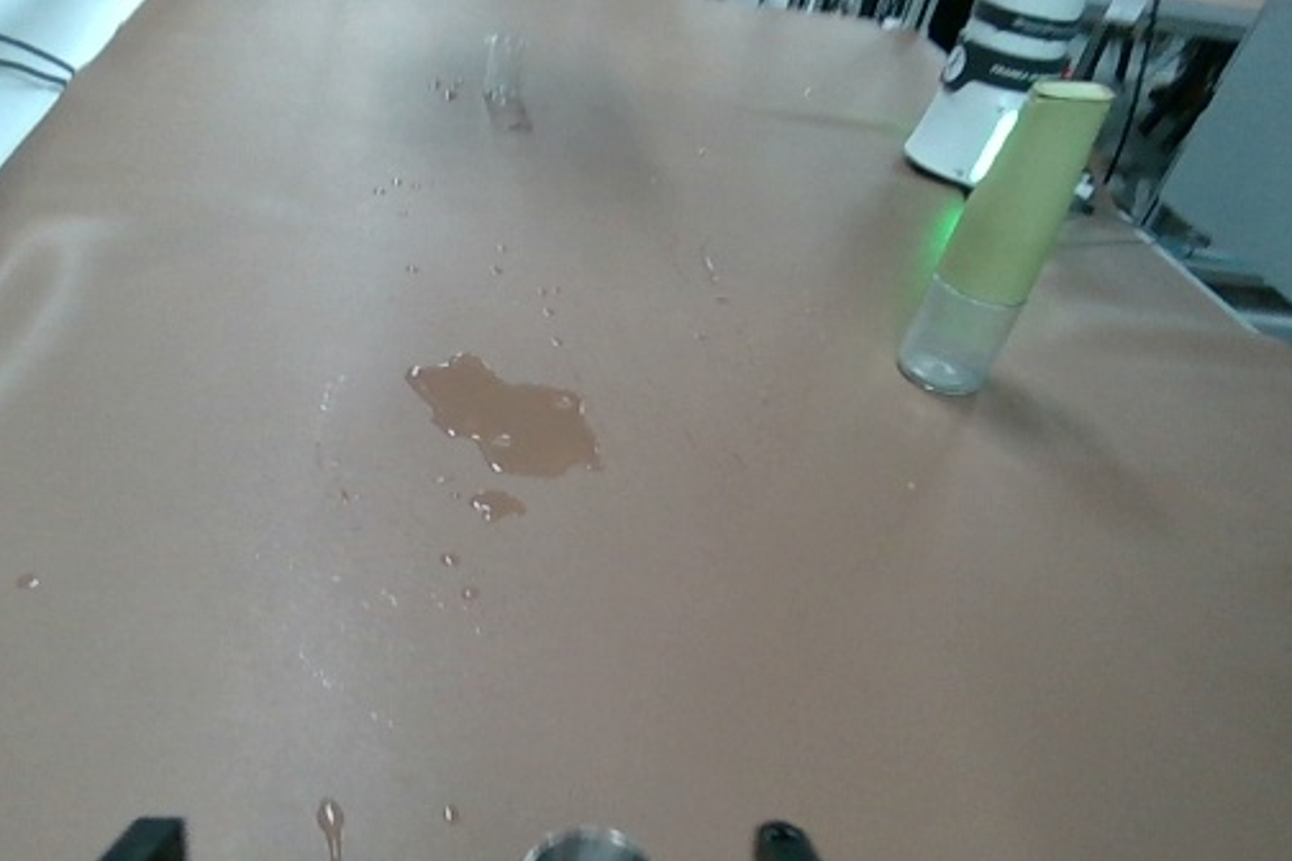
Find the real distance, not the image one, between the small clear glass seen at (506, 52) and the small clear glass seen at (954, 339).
approx. 77.9cm
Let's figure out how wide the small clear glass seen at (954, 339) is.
approx. 6.9cm
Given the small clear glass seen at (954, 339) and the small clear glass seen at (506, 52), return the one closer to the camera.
the small clear glass seen at (954, 339)
